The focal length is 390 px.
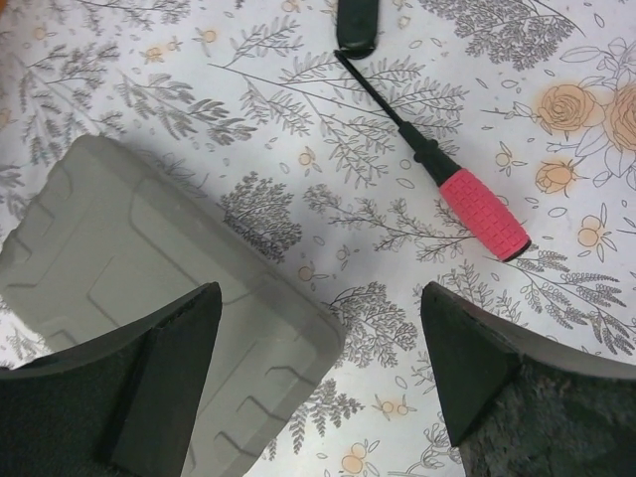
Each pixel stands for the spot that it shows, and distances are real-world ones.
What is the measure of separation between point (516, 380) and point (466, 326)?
26mm

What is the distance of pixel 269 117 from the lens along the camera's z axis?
24.9 cm

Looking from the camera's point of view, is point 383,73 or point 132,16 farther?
point 132,16

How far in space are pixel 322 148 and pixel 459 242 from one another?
0.101 meters

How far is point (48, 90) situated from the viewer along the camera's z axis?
0.918 ft

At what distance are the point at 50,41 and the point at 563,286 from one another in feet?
1.248

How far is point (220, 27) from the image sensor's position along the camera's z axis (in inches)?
10.05

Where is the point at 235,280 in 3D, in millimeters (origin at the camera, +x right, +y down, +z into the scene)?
(-45, 20, 203)

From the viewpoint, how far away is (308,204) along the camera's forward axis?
0.245m

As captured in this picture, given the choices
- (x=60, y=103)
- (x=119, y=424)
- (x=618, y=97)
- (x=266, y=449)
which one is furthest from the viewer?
(x=60, y=103)

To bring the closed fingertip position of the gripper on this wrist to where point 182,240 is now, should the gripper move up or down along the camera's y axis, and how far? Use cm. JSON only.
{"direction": "up", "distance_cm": 2.0}

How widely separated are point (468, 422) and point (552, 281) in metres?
0.153

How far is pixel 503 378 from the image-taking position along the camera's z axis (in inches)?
3.17

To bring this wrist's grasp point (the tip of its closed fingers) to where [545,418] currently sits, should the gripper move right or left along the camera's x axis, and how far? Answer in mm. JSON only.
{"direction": "right", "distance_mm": 39}

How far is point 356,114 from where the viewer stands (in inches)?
9.41

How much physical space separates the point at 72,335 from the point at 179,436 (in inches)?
6.14

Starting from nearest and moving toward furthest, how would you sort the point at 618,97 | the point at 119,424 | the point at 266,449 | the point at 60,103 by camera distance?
the point at 119,424, the point at 618,97, the point at 266,449, the point at 60,103

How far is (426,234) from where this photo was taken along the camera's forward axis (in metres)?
0.232

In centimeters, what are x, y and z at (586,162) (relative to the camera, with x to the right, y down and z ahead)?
(14.9, -4.5, 21.6)

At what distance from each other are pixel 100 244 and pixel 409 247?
178 millimetres

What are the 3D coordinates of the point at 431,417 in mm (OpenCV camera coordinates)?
(66, 105, 231)

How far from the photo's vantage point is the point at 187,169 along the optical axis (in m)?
0.259

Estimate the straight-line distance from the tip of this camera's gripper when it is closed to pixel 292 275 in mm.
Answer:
98

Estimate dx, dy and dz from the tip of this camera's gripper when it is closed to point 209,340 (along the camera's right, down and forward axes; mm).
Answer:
(-38, 15, -15)

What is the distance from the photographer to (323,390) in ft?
0.798

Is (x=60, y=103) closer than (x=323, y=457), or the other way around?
(x=323, y=457)

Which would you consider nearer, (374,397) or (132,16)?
(374,397)
